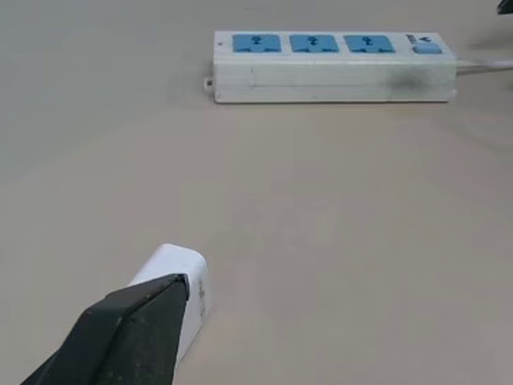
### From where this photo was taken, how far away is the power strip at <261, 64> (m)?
It's 0.366 metres away.

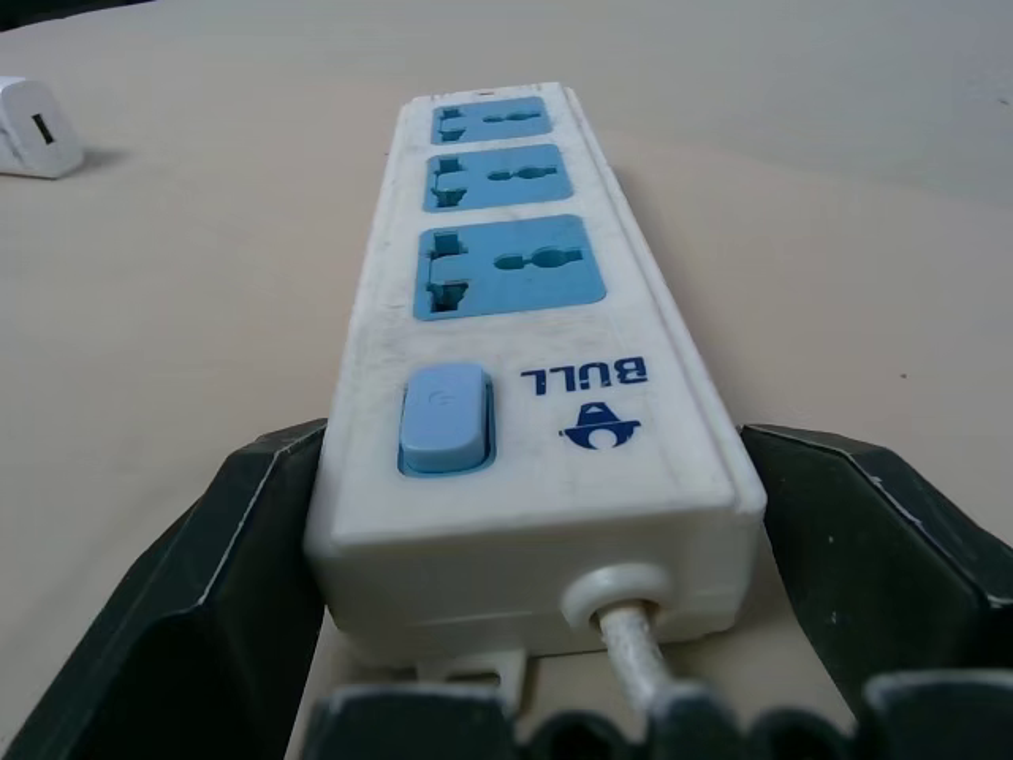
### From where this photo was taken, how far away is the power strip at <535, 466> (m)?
It's 0.079 metres away.

